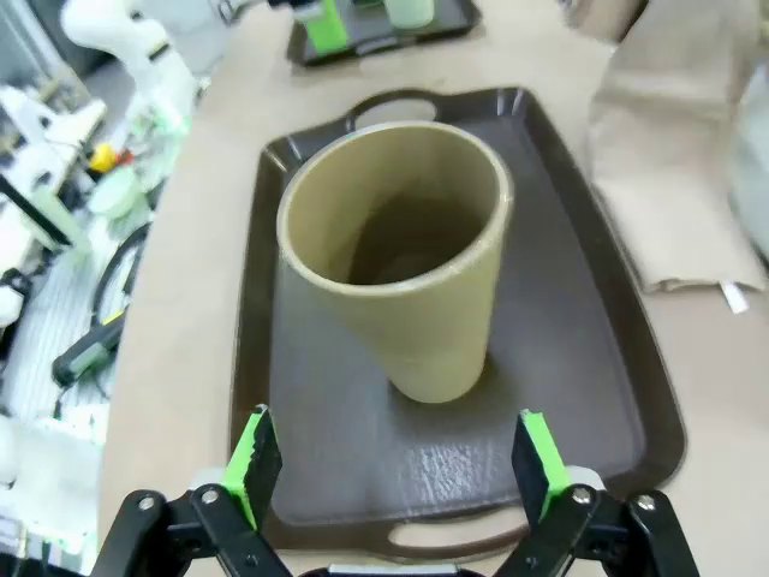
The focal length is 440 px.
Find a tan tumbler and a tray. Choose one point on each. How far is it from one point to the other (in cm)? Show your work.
Tan tumbler: at (393, 216), depth: about 22.3 cm
Tray: at (375, 459), depth: about 26.8 cm
Difference across the image: about 14.6 cm
Depth difference = 26.8 - 22.3 = 4.5 cm
Distance = sqrt(difference across the image^2 + depth difference^2) = sqrt(14.6^2 + 4.5^2) = 15.3 cm
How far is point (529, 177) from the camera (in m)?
0.355
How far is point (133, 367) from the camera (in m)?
0.355
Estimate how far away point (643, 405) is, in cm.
24.0
